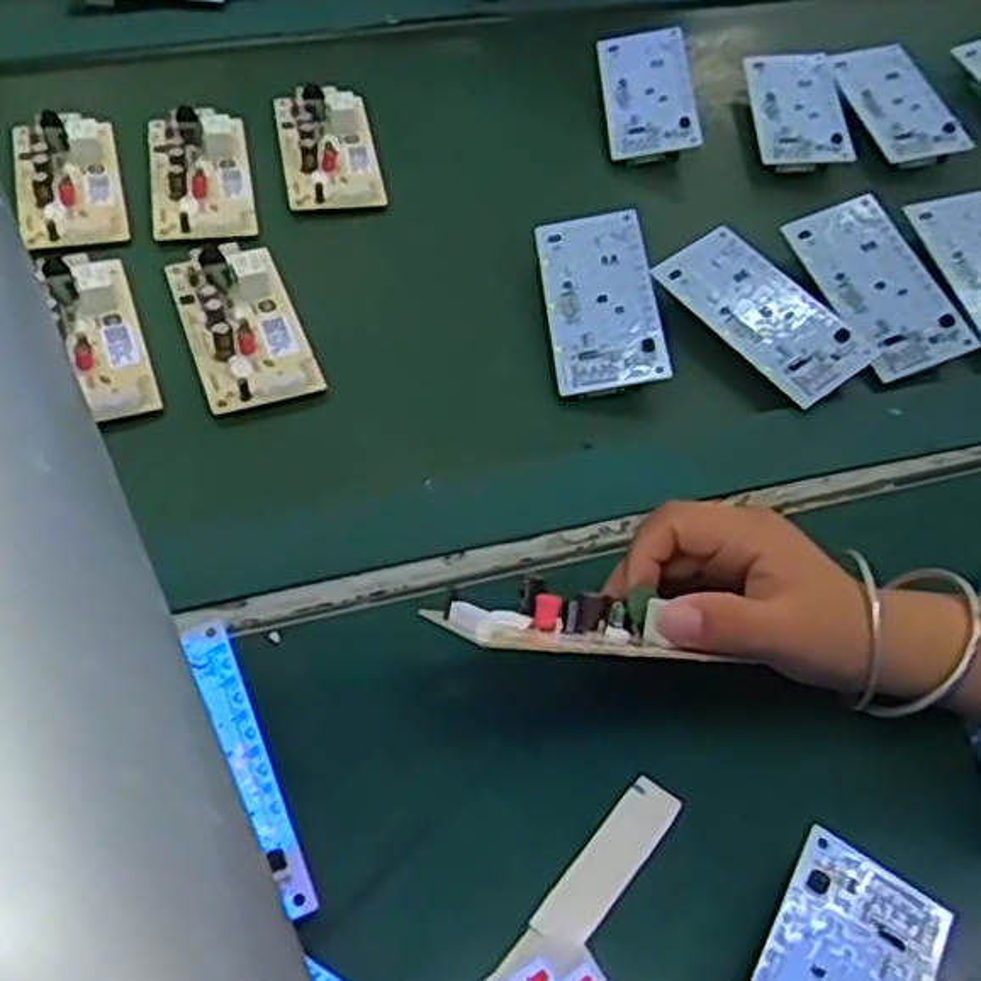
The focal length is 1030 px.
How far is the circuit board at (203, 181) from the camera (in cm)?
59.7
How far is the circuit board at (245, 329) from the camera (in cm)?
52.6
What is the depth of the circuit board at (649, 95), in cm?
68.7
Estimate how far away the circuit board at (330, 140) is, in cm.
62.8
